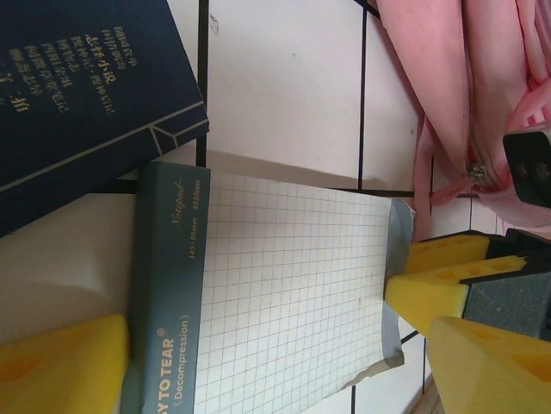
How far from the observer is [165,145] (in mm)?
95

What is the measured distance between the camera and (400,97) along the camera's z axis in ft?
0.692

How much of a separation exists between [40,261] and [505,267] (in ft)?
0.586

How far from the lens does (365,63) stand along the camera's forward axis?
0.596 feet

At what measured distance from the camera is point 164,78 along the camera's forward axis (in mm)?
92

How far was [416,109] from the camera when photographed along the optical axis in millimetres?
228

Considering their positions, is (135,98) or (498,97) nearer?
(135,98)

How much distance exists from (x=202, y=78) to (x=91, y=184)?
5.2 cm

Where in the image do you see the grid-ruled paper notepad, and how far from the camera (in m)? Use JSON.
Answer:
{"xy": [284, 285], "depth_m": 0.132}

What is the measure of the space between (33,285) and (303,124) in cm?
11.3

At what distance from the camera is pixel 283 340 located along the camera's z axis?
134mm

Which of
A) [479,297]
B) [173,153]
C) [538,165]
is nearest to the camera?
[173,153]

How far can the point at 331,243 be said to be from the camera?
14.6 cm

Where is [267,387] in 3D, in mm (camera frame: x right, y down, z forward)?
(-3, 68, 130)

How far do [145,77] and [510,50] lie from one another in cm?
17.6

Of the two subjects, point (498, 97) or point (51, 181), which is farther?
point (498, 97)

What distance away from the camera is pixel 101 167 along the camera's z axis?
83 mm

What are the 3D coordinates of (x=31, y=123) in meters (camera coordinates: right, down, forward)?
(-0.051, -0.018, 0.071)
